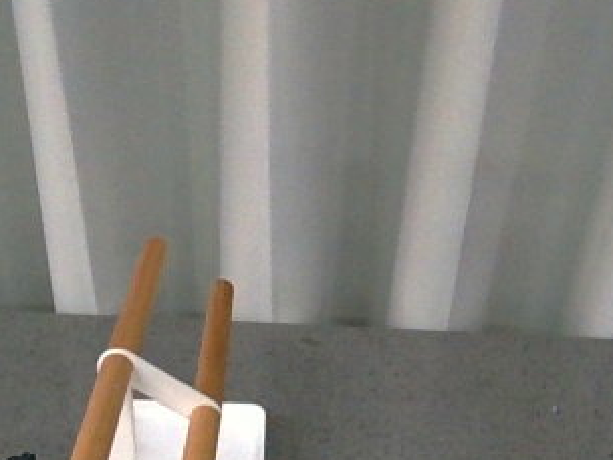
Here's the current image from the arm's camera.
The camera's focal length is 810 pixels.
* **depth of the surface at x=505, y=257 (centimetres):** 69
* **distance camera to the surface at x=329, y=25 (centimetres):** 58
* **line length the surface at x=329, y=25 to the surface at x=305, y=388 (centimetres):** 26
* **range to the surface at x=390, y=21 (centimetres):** 60
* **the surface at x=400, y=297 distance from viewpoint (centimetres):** 69
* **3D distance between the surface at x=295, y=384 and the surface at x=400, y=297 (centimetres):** 13
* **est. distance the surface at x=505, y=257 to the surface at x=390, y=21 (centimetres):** 22
